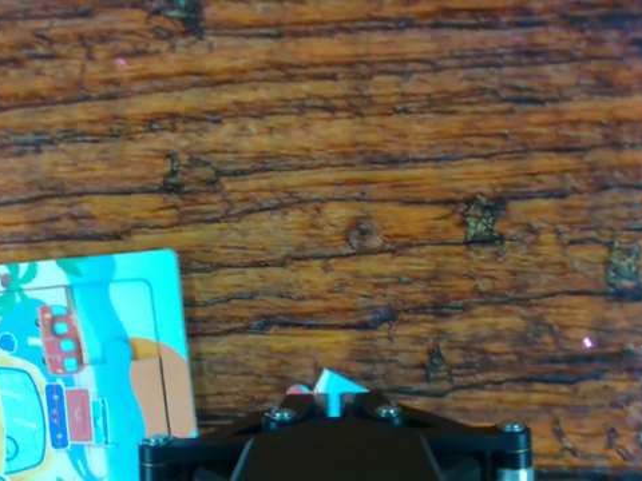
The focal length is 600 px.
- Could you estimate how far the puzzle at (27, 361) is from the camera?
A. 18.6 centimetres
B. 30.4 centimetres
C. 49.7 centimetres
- B.
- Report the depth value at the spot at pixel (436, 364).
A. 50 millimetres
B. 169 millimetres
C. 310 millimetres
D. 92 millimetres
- C.
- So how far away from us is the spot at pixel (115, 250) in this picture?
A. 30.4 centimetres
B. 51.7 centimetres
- A.
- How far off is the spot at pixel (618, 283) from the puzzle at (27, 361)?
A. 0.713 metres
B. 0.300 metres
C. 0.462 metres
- B.
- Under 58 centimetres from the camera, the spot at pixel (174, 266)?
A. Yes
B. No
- A.
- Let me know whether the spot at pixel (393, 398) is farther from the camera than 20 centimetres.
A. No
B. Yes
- B.
